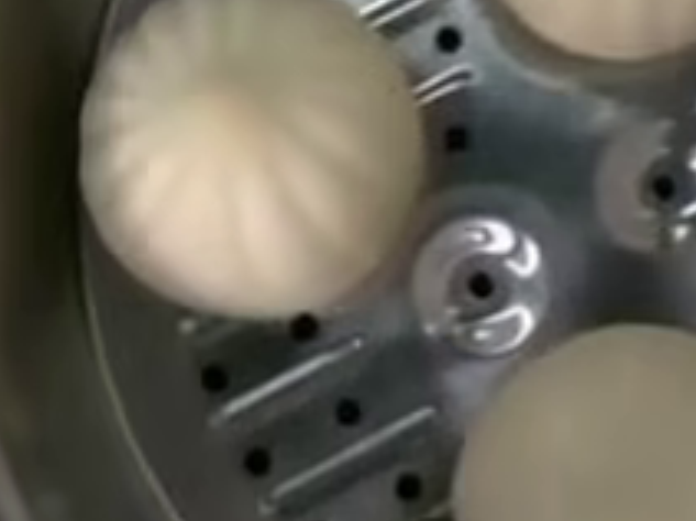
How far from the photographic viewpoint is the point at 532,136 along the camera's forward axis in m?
0.265

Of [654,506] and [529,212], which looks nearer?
[654,506]

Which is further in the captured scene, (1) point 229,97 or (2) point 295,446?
(2) point 295,446

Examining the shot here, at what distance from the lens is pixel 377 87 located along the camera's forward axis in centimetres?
24.0

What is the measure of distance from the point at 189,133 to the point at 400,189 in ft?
0.154

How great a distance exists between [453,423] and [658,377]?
0.062 meters

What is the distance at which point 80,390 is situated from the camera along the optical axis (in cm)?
26.1

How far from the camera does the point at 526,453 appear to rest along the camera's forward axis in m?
0.220

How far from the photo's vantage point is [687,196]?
25.7 cm

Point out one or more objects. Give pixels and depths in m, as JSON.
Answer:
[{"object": "steamer", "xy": [11, 301], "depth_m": 0.238}]

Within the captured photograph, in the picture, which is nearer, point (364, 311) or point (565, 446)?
point (565, 446)

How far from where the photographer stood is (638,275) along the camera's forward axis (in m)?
0.258

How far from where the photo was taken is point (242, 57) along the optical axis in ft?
0.764

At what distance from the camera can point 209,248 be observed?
0.774ft

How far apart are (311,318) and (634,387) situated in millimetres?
88

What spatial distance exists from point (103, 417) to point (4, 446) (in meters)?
0.056

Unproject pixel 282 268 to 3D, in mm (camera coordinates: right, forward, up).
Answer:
(-13, 239, -2)

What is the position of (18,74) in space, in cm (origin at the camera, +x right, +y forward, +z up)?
(-6.6, 24.4, 3.8)
